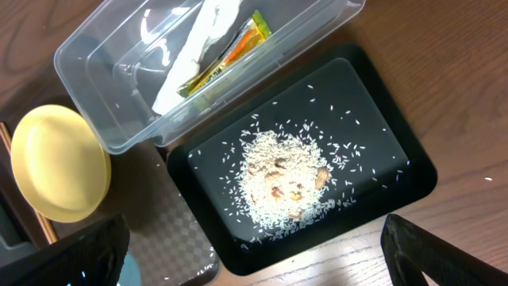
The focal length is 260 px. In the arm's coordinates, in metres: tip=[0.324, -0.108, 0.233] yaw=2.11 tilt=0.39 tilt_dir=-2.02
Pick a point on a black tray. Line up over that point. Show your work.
Black tray: at (343, 79)
Where the gripper would land: (294, 151)
Offset right in the image ≈ 0.056 m
Offset up in the image ≈ 0.088 m
Image right, in the arm's axes = (cos(yaw), sin(yaw)) = (cos(2.11), sin(2.11)) = (-0.513, 0.858)
Image up, in the arm's axes = (-sin(yaw), cos(yaw)) = (-0.858, -0.513)
Move = offset right × image right + offset up × image up = 0.056 × (-0.513, 0.858) + 0.088 × (-0.858, -0.513) = (-0.104, 0.003) m
Target = tip + move = (0.324, -0.108) + (-0.104, 0.003) = (0.220, -0.105) m
Length of the move = √((-0.104)² + 0.003²) = 0.104 m
Already lined up (within 0.02 m)? 0.104 ≥ 0.02, so no
